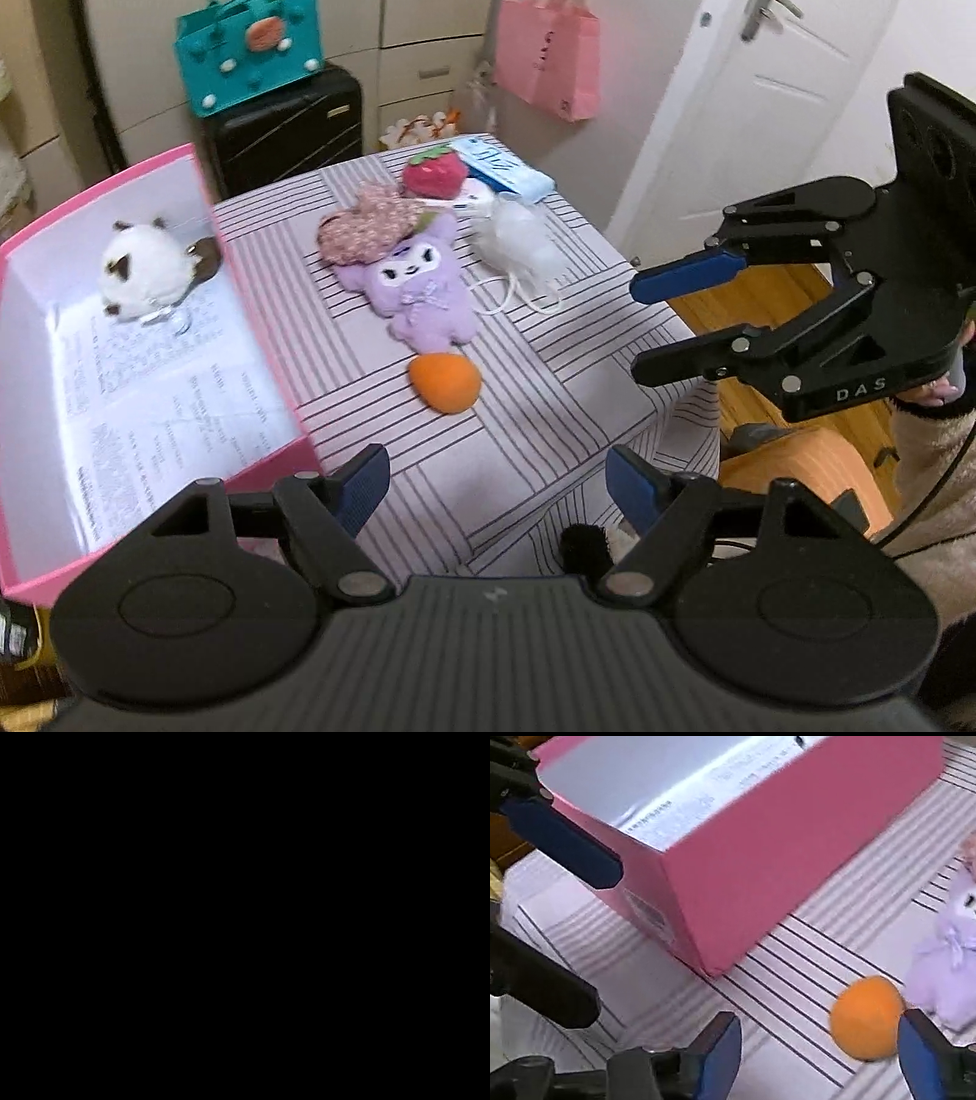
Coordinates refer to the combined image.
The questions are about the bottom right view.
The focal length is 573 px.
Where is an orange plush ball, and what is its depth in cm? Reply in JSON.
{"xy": [868, 1008], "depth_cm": 27.9}
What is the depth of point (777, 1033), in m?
0.316
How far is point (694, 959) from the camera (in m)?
0.337
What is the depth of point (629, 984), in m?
0.352
